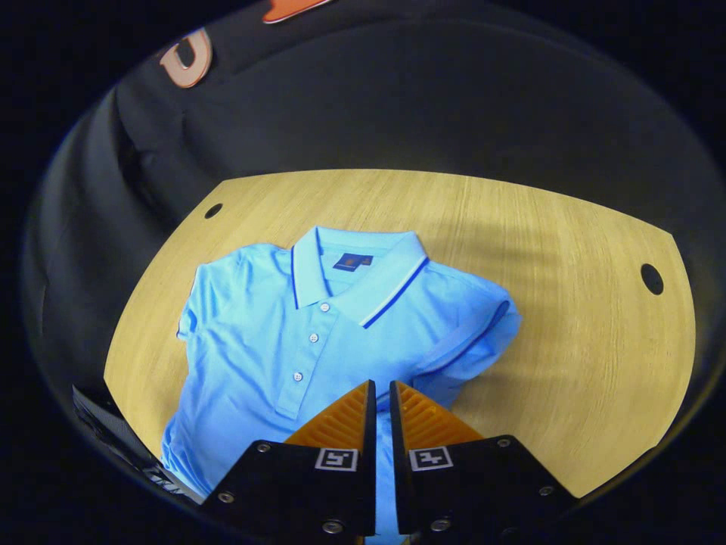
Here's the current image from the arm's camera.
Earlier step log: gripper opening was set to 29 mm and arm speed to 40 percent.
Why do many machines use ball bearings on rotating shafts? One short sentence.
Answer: They cut friction so the shaft turns smoothly with less wear.
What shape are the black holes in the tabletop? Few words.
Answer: Round, like small discs
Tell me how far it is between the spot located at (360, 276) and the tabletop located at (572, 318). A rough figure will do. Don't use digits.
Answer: twenty-three centimetres
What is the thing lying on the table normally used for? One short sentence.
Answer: It's worn as clothing on the upper body.
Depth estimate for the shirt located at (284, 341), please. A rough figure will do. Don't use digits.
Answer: twenty-three centimetres
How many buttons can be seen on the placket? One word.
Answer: Three
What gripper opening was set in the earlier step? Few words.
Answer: 29 mm
